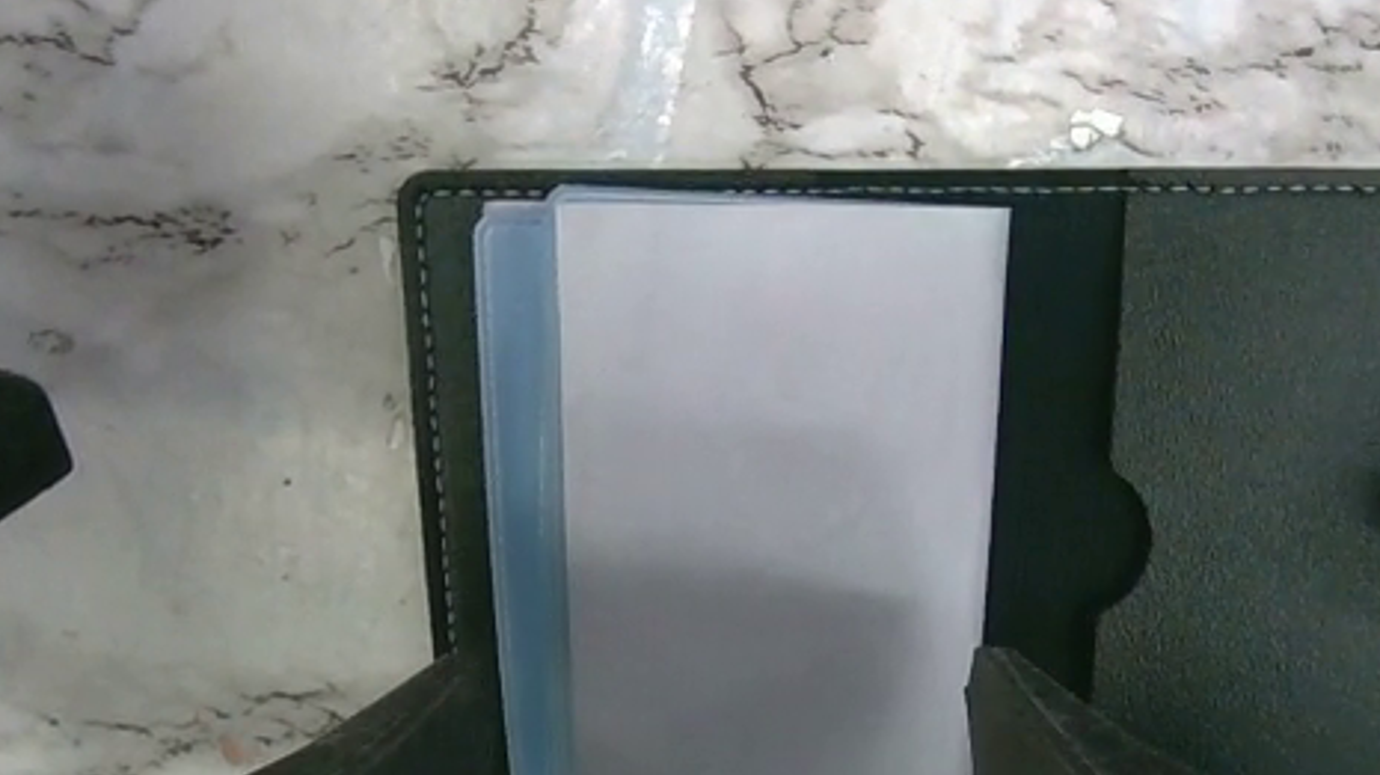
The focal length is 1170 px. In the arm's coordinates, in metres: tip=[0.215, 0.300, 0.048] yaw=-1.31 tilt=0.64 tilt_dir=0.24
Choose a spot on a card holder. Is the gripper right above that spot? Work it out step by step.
Card holder: pixel (1277, 378)
Going straight down, the gripper lands at: (729, 635)
Error right in the picture ≈ 0.076 m
Error up in the picture ≈ 0.034 m
Picture right, in the arm's axes = (cos(yaw), sin(yaw)) = (cos(-1.31), sin(-1.31)) = (0.258, -0.966)
Picture up, in the arm's axes = (-sin(yaw), cos(yaw)) = (0.966, 0.258)
Move = error right × picture right + error up × picture up = 0.076 × (0.258, -0.966) + 0.034 × (0.966, 0.258) = (0.052, -0.065) m
New position = tip + move = (0.215, 0.300) + (0.052, -0.065) = (0.267, 0.235) m
Length of the move = √(0.052² + (-0.065)²) = 0.083 m
Lined up (within 0.02 m)? 0.083 ≥ 0.02, so no
